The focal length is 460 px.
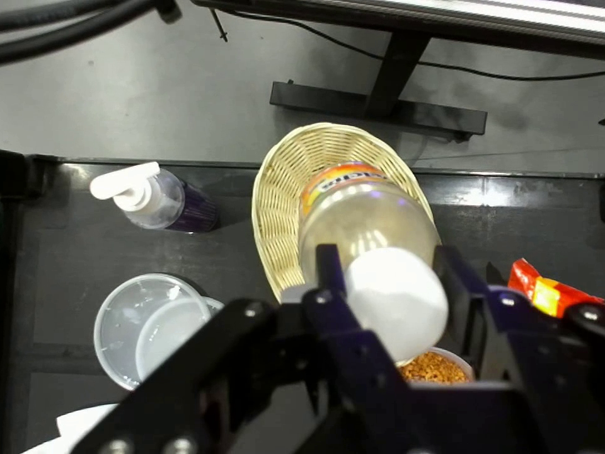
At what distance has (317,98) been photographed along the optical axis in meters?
1.307

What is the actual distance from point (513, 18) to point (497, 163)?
0.941 m

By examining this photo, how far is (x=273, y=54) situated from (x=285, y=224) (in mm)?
1062

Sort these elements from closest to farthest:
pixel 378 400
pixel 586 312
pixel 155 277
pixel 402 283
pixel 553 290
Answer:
pixel 378 400, pixel 586 312, pixel 402 283, pixel 553 290, pixel 155 277

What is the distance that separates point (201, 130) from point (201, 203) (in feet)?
3.428

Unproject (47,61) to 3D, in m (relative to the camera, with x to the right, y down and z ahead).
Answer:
(-0.805, -0.523, 1.468)

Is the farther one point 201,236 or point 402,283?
point 201,236

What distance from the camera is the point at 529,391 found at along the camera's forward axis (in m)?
0.085

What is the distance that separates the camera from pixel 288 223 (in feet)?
1.555

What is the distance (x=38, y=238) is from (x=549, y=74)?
4.594ft

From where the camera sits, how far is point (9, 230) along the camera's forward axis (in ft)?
1.618

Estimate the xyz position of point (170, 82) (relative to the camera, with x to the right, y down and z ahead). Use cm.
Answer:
(-40.5, -44.2, 142.3)

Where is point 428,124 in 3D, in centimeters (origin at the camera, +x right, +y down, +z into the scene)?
(35.5, -28.9, 129.8)

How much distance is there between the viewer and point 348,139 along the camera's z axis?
44.5 centimetres

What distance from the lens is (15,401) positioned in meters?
0.489

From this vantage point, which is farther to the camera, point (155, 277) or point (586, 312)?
point (155, 277)

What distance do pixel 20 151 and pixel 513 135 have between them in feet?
4.913

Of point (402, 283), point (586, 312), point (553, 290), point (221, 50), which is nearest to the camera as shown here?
point (586, 312)

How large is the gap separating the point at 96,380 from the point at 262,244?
0.236 metres

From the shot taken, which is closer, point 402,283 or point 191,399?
point 191,399

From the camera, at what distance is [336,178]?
21.3 centimetres

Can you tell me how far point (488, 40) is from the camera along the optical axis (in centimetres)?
52.2

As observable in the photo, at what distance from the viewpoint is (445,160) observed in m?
1.361
